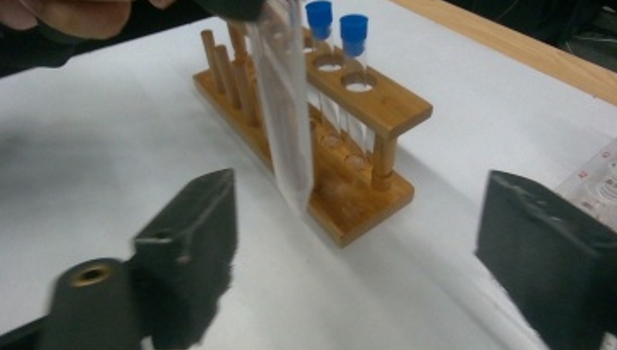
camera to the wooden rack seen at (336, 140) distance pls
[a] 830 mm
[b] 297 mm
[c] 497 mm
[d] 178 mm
[b]

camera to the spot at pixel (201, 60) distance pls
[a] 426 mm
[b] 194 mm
[a]

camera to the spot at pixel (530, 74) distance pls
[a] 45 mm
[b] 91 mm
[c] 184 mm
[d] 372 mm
[d]

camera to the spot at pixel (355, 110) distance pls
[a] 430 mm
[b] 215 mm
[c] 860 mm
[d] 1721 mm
[b]

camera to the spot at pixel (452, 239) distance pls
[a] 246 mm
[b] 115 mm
[a]

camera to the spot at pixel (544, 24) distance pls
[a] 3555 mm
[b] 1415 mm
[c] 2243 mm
[b]

